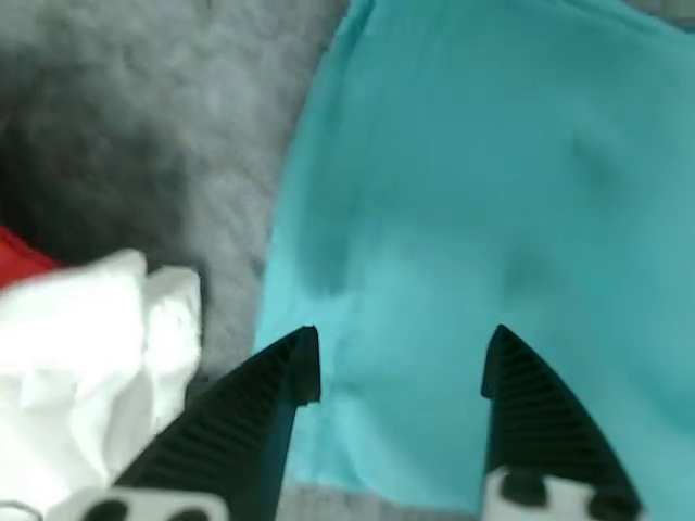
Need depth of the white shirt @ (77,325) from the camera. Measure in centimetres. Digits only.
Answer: 12.0
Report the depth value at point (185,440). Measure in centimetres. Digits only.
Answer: 9.0
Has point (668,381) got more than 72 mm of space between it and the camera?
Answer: yes
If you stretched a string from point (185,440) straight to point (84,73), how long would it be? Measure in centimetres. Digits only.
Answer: 9.4
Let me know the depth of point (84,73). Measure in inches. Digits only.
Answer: 4.9
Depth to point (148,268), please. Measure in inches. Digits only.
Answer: 5.8
